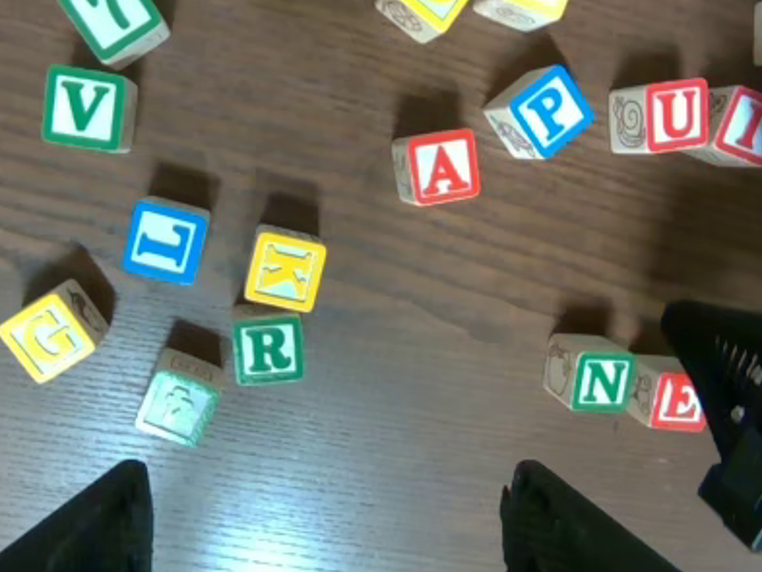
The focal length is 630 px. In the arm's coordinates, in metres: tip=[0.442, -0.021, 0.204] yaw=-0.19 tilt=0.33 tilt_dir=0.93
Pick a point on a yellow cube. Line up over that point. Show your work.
Yellow cube: at (289, 253)
Where the gripper would land: (258, 286)
Error right in the picture ≈ 0.014 m
Error up in the picture ≈ 0.014 m
Picture right, in the arm's axes = (cos(yaw), sin(yaw)) = (cos(-0.19), sin(-0.19)) = (0.982, -0.189)
Picture up, in the arm's axes = (-sin(yaw), cos(yaw)) = (0.189, 0.982)
Move = error right × picture right + error up × picture up = 0.014 × (0.982, -0.189) + 0.014 × (0.189, 0.982) = (0.016, 0.011) m
Goal = tip + move = (0.442, -0.021) + (0.016, 0.011) = (0.458, -0.010) m
Distance to move = √(0.016² + 0.011²) = 0.019 m
Already lined up (within 0.02 m)? 0.019 < 0.02, so yes
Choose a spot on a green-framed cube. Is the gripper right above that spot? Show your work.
Green-framed cube: at (92, 97)
Where the gripper would land: (258, 286)
Error right in the picture ≈ -0.065 m
Error up in the picture ≈ 0.077 m
Picture right, in the arm's axes = (cos(yaw), sin(yaw)) = (cos(-0.19), sin(-0.19)) = (0.982, -0.189)
Picture up, in the arm's axes = (-sin(yaw), cos(yaw)) = (0.189, 0.982)
Move = error right × picture right + error up × picture up = -0.065 × (0.982, -0.189) + 0.077 × (0.189, 0.982) = (-0.049, 0.088) m
Goal = tip + move = (0.442, -0.021) + (-0.049, 0.088) = (0.393, 0.067) m
Distance to move = √((-0.049)² + 0.088²) = 0.101 m
Lined up (within 0.02 m)? 0.101 ≥ 0.02, so no
